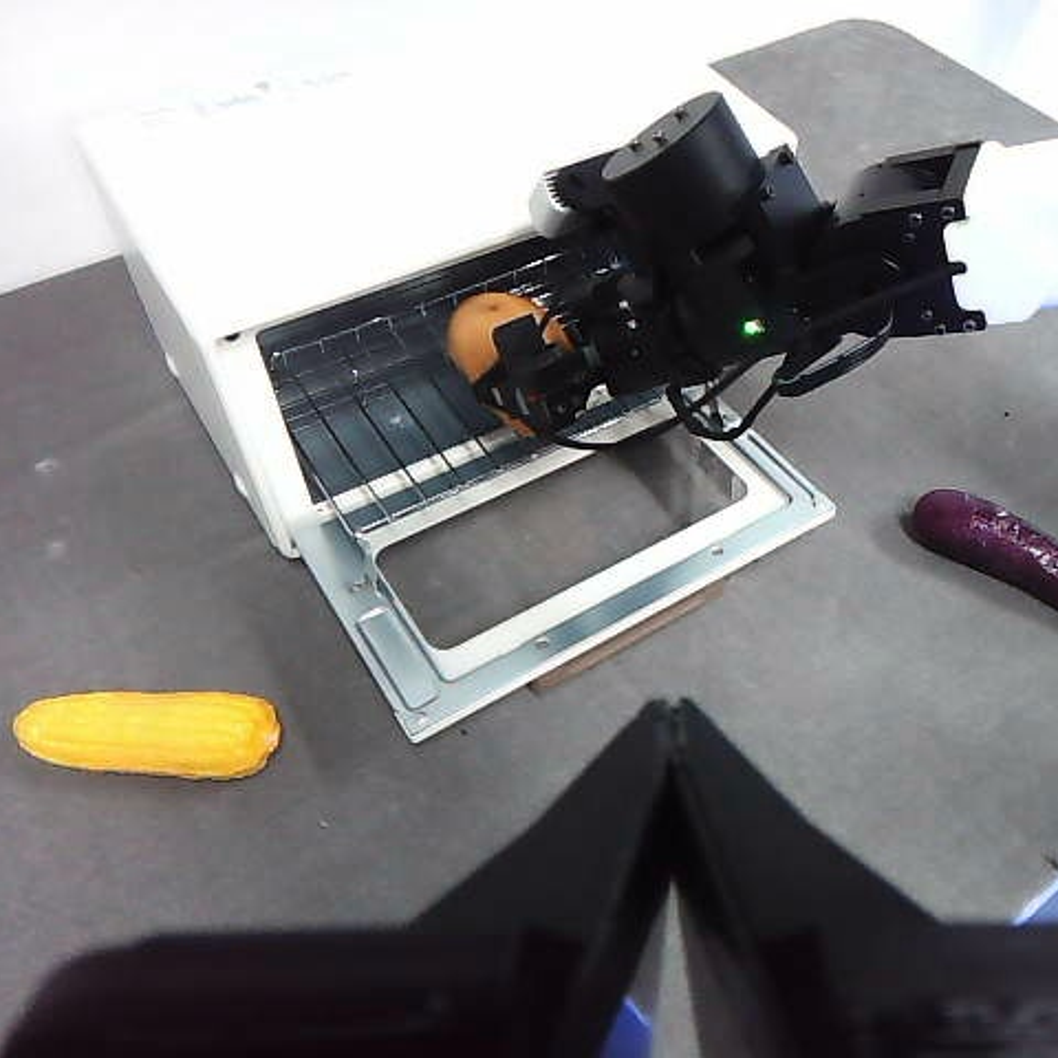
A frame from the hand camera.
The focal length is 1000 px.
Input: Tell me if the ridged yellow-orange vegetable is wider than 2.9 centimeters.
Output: yes
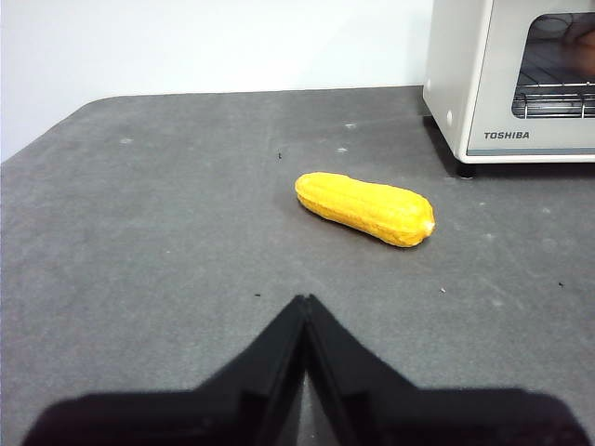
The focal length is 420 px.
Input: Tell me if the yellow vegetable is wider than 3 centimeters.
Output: yes
